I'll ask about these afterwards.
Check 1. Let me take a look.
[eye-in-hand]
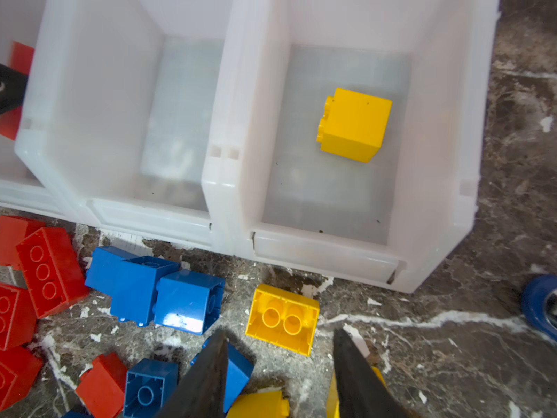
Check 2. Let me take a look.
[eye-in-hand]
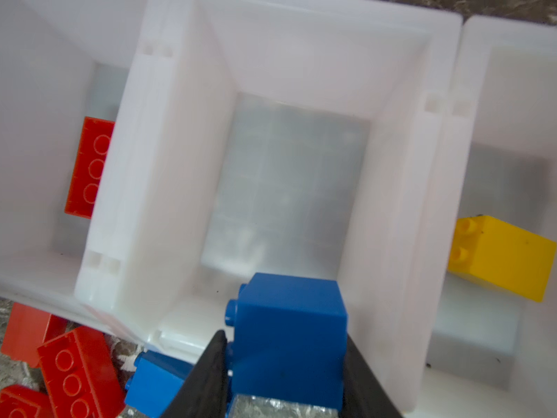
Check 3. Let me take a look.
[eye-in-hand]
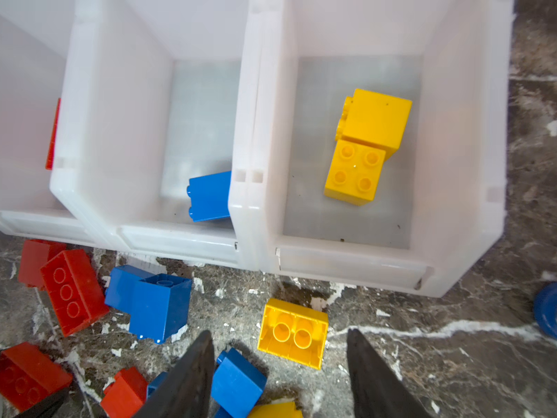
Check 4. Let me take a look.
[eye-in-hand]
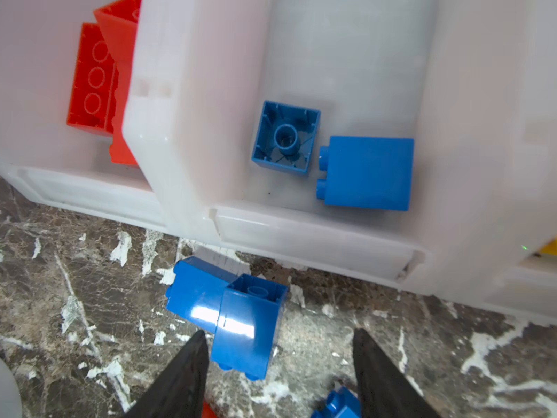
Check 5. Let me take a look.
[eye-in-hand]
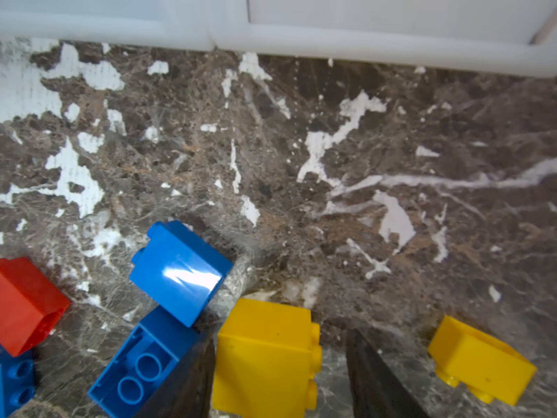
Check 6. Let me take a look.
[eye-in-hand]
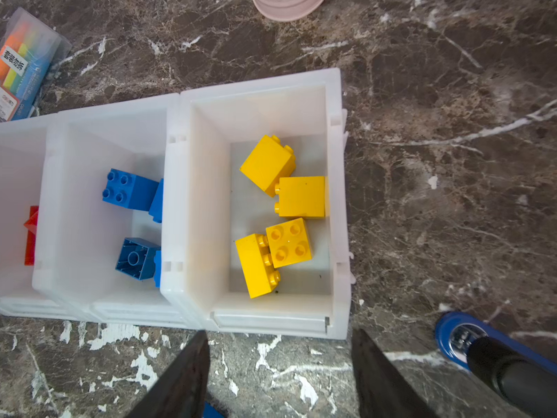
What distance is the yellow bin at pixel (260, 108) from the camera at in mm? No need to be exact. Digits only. 184
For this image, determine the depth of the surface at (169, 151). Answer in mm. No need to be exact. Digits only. 177
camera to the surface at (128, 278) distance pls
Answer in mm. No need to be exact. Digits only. 258
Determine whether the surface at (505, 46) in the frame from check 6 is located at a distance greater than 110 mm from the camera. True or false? True
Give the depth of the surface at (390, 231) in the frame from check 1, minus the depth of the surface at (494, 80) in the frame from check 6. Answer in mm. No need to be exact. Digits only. -28
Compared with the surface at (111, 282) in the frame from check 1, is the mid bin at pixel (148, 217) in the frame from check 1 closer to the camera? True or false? True
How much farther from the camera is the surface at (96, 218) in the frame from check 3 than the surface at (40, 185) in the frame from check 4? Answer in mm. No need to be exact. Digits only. 24
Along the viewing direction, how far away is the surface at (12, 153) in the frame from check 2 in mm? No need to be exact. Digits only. 143
